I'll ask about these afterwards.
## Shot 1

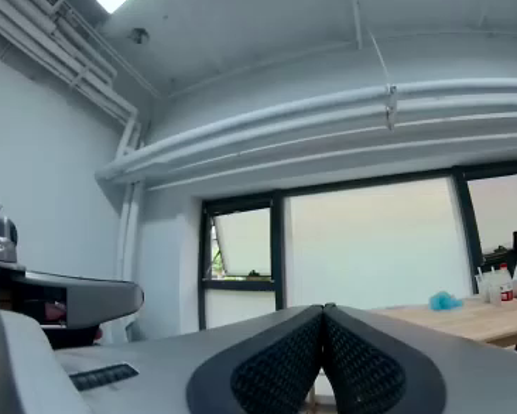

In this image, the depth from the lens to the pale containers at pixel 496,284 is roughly 0.61 m.
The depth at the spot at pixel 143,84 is 2.47 m.
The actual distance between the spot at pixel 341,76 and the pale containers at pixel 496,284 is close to 1.94 m.
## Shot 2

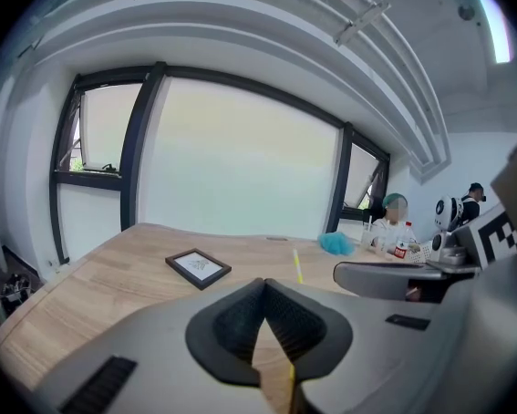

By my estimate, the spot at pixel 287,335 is 0.07 m from the camera.
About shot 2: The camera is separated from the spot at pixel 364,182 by 1.49 m.
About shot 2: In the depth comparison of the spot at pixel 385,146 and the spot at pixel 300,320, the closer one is the spot at pixel 300,320.
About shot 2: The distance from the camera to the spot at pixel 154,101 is 0.68 m.
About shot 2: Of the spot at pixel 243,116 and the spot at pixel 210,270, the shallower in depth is the spot at pixel 210,270.
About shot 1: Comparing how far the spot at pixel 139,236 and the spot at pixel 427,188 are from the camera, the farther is the spot at pixel 139,236.
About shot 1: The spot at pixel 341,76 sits 1.59 m from the camera.
